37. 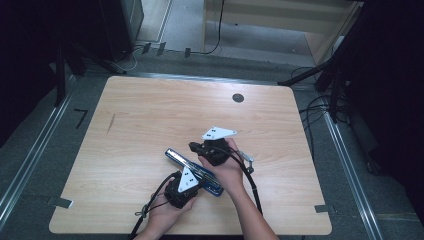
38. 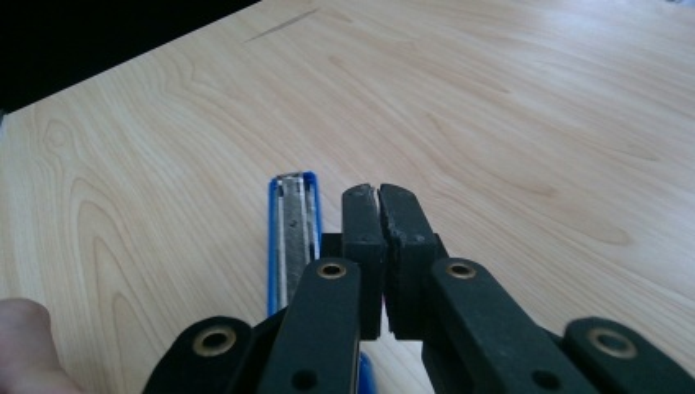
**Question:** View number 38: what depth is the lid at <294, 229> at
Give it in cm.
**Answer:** 16.2 cm

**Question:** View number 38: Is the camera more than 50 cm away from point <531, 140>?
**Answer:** no

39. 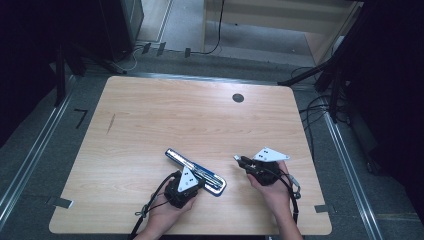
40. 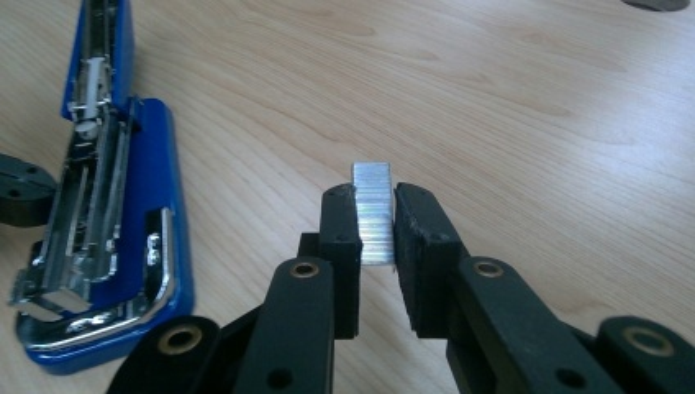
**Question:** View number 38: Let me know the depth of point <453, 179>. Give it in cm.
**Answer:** 21.6 cm

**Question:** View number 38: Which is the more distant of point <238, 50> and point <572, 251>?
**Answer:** point <238, 50>

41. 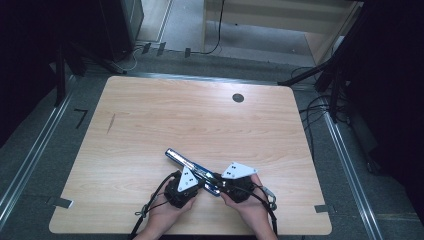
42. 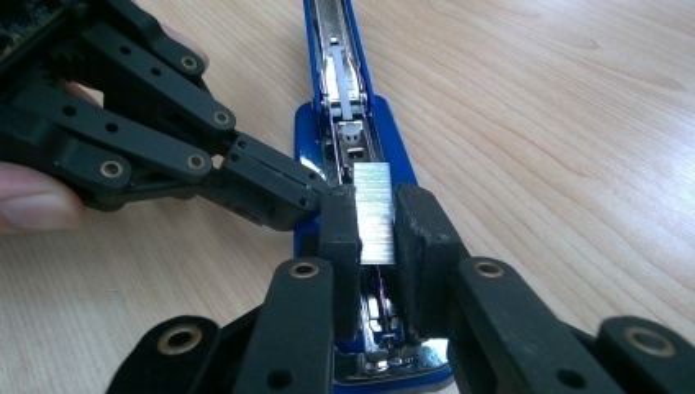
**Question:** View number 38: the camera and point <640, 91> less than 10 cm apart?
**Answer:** no

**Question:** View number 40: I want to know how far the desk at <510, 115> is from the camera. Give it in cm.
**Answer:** 19.4 cm

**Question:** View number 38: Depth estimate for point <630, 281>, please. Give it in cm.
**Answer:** 16.6 cm

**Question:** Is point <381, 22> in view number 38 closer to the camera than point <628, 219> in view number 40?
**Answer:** no

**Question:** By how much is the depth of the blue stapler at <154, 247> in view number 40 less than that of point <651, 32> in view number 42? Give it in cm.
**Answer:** 8.2 cm

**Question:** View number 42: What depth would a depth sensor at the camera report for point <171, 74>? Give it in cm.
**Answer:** 11.3 cm

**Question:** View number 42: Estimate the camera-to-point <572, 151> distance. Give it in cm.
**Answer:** 17.4 cm

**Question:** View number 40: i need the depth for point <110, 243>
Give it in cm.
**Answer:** 13.1 cm

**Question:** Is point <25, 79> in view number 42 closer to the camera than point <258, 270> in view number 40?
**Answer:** yes

